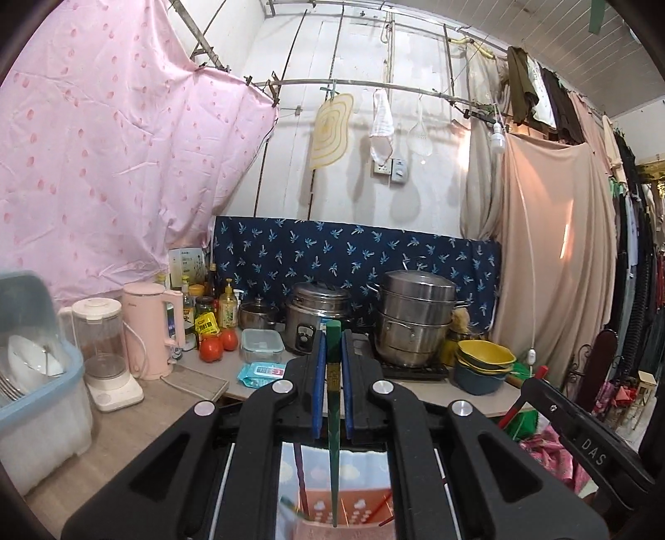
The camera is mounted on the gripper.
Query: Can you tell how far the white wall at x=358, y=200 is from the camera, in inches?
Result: 49.0
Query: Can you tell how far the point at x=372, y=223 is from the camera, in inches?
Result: 49.3
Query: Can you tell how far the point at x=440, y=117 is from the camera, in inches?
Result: 46.6
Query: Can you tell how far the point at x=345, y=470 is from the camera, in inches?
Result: 16.3
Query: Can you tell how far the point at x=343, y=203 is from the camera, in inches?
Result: 49.1
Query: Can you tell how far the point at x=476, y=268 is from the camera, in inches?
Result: 42.5
